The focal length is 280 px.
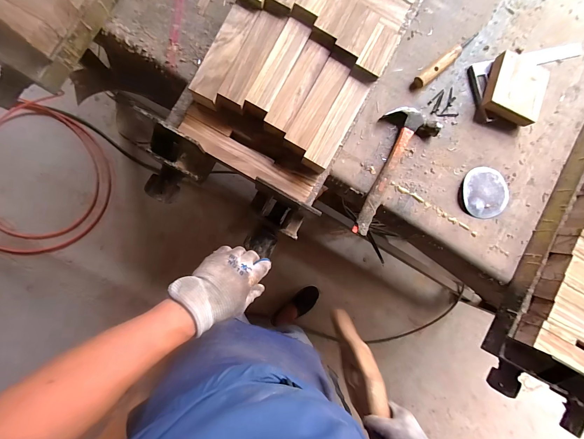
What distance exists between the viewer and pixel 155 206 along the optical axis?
1229mm

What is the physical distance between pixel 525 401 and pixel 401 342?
2.411ft

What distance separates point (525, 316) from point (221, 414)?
2.141 ft

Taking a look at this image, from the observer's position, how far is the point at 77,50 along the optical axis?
0.522 meters

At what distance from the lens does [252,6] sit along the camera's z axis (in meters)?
0.445

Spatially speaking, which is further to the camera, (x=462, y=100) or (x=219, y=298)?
(x=462, y=100)

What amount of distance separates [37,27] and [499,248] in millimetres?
987

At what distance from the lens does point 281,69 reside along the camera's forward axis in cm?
45.1

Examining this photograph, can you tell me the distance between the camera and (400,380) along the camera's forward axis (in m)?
1.363

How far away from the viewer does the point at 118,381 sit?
30.0 centimetres

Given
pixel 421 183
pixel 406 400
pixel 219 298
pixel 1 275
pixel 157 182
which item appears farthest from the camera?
pixel 406 400

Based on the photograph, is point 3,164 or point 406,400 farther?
point 406,400

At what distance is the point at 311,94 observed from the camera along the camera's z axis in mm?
457

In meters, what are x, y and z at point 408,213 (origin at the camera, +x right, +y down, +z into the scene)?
(0.258, -0.014, 0.618)

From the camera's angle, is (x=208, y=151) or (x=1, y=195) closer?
(x=208, y=151)

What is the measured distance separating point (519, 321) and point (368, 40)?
638 millimetres

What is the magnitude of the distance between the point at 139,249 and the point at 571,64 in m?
1.514

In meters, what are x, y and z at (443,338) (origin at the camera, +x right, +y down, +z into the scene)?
(0.766, 0.601, 1.410)

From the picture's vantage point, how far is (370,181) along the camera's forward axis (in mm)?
602

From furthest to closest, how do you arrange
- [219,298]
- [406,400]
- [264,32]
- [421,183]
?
[406,400]
[421,183]
[264,32]
[219,298]

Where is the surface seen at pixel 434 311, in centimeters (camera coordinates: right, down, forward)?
(74.0, 47.9, 144.5)

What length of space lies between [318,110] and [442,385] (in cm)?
157.7

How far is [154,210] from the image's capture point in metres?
1.227
